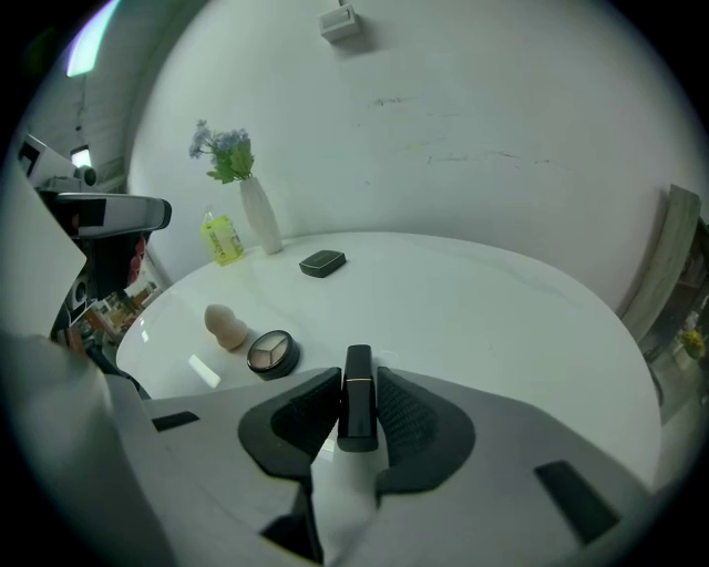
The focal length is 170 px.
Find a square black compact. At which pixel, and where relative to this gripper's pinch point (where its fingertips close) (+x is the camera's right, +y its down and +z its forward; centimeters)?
(322, 263), offset (-5.6, -9.2, 17.2)

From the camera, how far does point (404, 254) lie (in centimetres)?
29.9

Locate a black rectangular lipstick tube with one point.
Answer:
(357, 411)

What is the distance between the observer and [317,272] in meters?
0.273

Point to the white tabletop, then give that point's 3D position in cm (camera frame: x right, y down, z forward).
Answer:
[499, 322], at (14.2, 3.8, 14.1)

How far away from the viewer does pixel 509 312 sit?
0.147 m

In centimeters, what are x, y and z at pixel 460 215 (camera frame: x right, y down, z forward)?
(24.7, -17.4, 36.1)

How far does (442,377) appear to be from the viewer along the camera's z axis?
0.114 m

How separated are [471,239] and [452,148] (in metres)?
0.226

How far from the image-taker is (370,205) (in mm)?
425

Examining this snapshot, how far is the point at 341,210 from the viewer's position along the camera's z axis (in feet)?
1.506

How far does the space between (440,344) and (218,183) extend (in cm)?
92.7

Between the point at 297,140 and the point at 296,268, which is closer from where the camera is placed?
the point at 296,268

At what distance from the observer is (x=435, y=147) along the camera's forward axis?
29.6 centimetres

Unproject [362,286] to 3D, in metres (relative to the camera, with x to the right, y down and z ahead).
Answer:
(0.004, 0.001, 0.237)

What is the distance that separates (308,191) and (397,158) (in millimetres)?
268

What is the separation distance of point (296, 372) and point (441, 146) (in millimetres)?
483

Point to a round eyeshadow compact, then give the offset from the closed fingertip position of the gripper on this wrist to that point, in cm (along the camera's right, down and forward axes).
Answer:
(271, 353), offset (-7.3, 0.9, 3.0)

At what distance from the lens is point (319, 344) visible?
16.2 centimetres

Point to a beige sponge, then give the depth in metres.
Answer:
(227, 327), 0.157 metres

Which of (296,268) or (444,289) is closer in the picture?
(444,289)

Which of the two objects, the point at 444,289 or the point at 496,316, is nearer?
the point at 496,316
